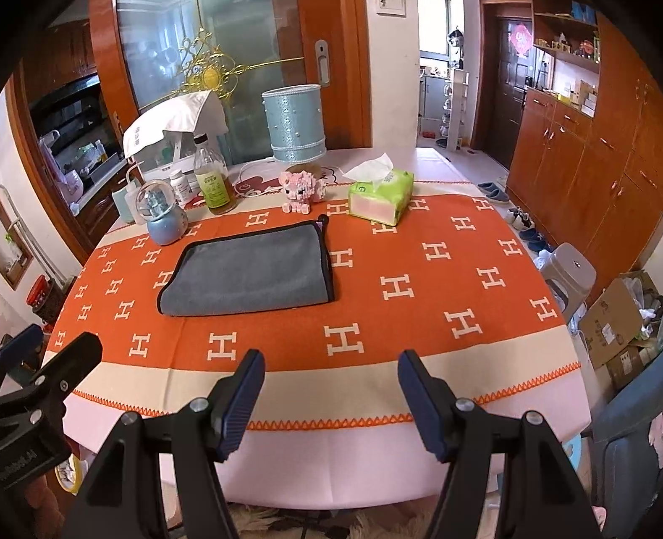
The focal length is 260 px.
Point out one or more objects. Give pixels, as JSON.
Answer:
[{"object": "grey stool", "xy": [572, 270]}]

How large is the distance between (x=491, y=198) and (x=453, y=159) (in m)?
0.82

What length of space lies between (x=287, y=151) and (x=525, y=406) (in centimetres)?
65.6

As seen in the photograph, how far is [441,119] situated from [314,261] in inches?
129.10

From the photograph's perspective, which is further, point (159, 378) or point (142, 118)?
point (142, 118)

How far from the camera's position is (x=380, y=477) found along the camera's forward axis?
205 millimetres

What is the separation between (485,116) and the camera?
229.9 cm

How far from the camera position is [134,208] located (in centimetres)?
56.1

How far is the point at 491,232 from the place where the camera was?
1.489 feet

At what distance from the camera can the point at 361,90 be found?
0.65 m

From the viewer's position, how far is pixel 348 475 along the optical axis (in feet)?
0.69

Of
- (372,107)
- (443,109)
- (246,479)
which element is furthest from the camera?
(443,109)

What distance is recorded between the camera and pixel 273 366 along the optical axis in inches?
12.12

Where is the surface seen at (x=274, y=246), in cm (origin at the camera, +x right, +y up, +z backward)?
(-10.1, 4.2, -45.2)

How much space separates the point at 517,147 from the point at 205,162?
223.7 centimetres

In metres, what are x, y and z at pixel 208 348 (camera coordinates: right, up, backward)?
(-0.180, -0.113, -0.329)

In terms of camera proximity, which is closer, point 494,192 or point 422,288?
point 422,288

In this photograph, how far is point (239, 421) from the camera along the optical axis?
8.2 centimetres
